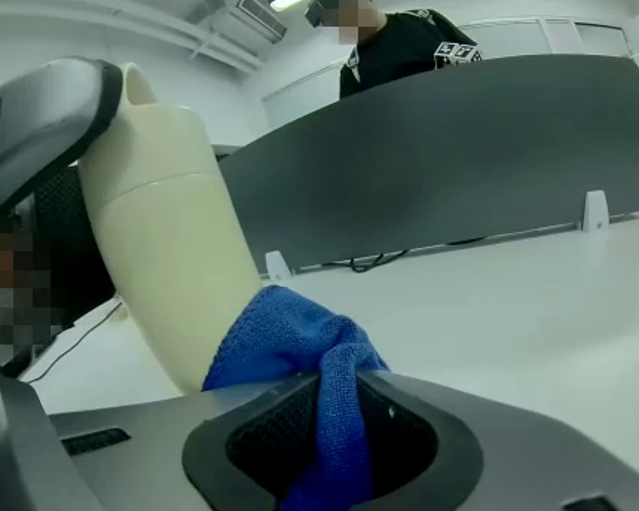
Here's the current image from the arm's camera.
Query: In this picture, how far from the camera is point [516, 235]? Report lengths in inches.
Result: Around 10.9 inches.
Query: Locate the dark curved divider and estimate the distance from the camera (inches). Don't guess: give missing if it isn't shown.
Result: [474, 165], 10.0 inches
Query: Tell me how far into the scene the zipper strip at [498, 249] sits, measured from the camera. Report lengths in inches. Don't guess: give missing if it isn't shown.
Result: missing
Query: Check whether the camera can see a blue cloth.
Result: Yep.
